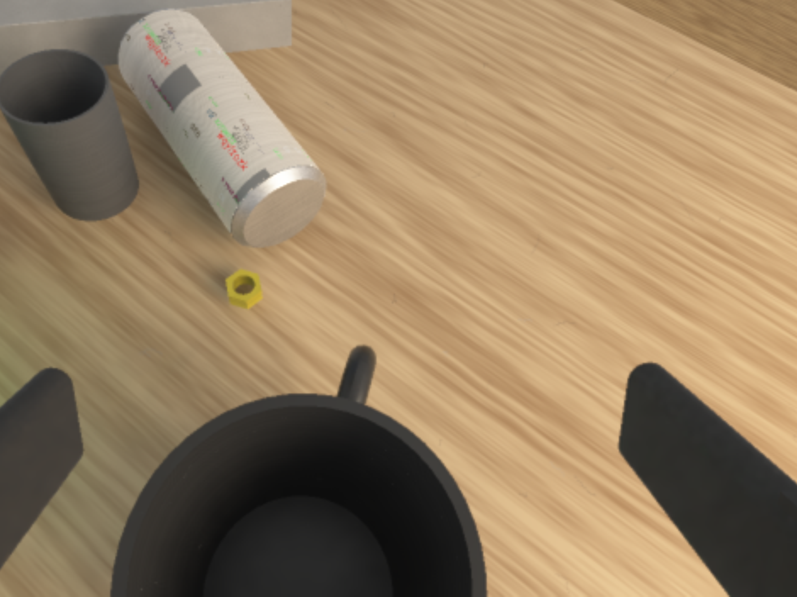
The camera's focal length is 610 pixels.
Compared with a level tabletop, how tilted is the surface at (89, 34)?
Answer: 90°
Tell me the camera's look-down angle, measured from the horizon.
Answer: 60°
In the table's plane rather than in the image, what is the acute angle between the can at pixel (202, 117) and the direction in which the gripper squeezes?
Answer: 56°
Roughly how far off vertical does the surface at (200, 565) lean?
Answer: 7°
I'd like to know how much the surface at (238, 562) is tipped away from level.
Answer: 0°
